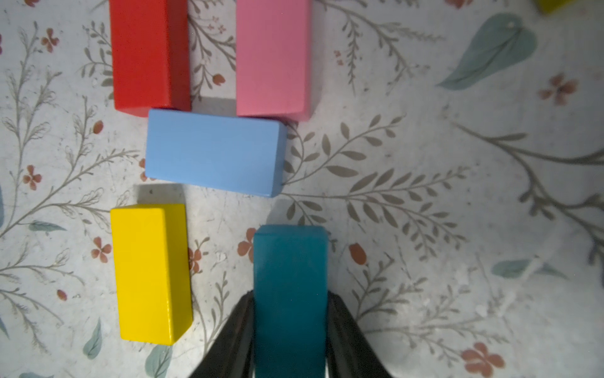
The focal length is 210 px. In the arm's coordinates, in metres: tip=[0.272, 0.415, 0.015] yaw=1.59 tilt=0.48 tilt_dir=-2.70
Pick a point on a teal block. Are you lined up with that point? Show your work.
Teal block: at (288, 259)
Spot straight below the gripper: (294, 306)
Offset right in the picture ≈ 0.000 m
Offset up in the picture ≈ 0.024 m
Picture right, in the arm's axes = (cos(yaw), sin(yaw)) = (cos(1.59), sin(1.59)) = (-0.019, 1.000)
Picture up, in the arm's axes = (-sin(yaw), cos(yaw)) = (-1.000, -0.019)
Move = offset right × picture right + offset up × picture up = 0.000 × (-0.019, 1.000) + 0.024 × (-1.000, -0.019) = (-0.024, 0.000) m
Goal = tip + move = (0.272, 0.415) + (-0.024, 0.000) = (0.248, 0.415) m
Length of the move = √((-0.024)² + 0.000²) = 0.024 m
Lined up (within 0.02 m)? 0.024 ≥ 0.02, so no
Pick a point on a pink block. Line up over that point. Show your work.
Pink block: at (272, 55)
Spot straight below the gripper: (294, 306)
Offset right in the picture ≈ -0.006 m
Offset up in the picture ≈ 0.097 m
Picture right, in the arm's axes = (cos(yaw), sin(yaw)) = (cos(1.59), sin(1.59)) = (-0.019, 1.000)
Picture up, in the arm's axes = (-sin(yaw), cos(yaw)) = (-1.000, -0.019)
Move = offset right × picture right + offset up × picture up = -0.006 × (-0.019, 1.000) + 0.097 × (-1.000, -0.019) = (-0.097, -0.008) m
Goal = tip + move = (0.272, 0.415) + (-0.097, -0.008) = (0.175, 0.407) m
Length of the move = √((-0.097)² + (-0.008)²) = 0.097 m
Lined up to begin with (within 0.02 m)? 0.097 ≥ 0.02, so no
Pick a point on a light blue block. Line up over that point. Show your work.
Light blue block: at (212, 152)
Spot straight below the gripper: (294, 306)
Offset right in the picture ≈ -0.033 m
Offset up in the picture ≈ 0.063 m
Picture right, in the arm's axes = (cos(yaw), sin(yaw)) = (cos(1.59), sin(1.59)) = (-0.019, 1.000)
Picture up, in the arm's axes = (-sin(yaw), cos(yaw)) = (-1.000, -0.019)
Move = offset right × picture right + offset up × picture up = -0.033 × (-0.019, 1.000) + 0.063 × (-1.000, -0.019) = (-0.062, -0.034) m
Goal = tip + move = (0.272, 0.415) + (-0.062, -0.034) = (0.210, 0.381) m
Length of the move = √((-0.062)² + (-0.034)²) = 0.071 m
Lined up to begin with (within 0.02 m)? 0.071 ≥ 0.02, so no
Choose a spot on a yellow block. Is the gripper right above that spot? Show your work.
Yellow block: at (151, 273)
Spot straight below the gripper: (294, 306)
Offset right in the picture ≈ -0.065 m
Offset up in the picture ≈ 0.012 m
Picture right, in the arm's axes = (cos(yaw), sin(yaw)) = (cos(1.59), sin(1.59)) = (-0.019, 1.000)
Picture up, in the arm's axes = (-sin(yaw), cos(yaw)) = (-1.000, -0.019)
Move = offset right × picture right + offset up × picture up = -0.065 × (-0.019, 1.000) + 0.012 × (-1.000, -0.019) = (-0.011, -0.065) m
Goal = tip + move = (0.272, 0.415) + (-0.011, -0.065) = (0.261, 0.350) m
Length of the move = √((-0.011)² + (-0.065)²) = 0.066 m
Lined up (within 0.02 m)? 0.066 ≥ 0.02, so no
